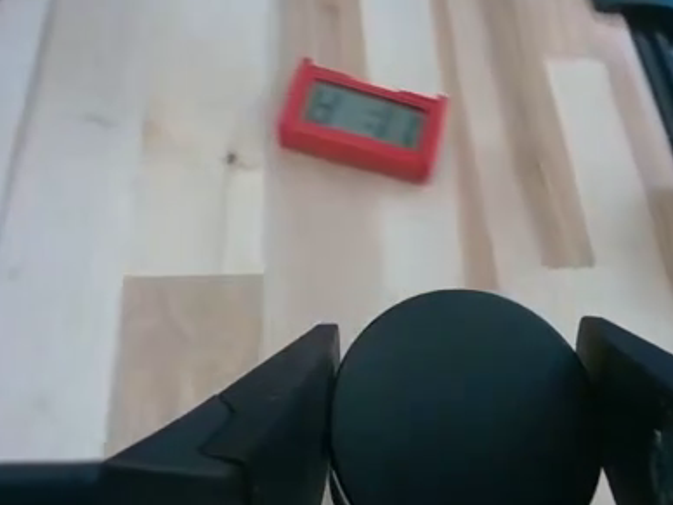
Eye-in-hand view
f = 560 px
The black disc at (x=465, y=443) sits 1 inch from the gripper's fingertips.
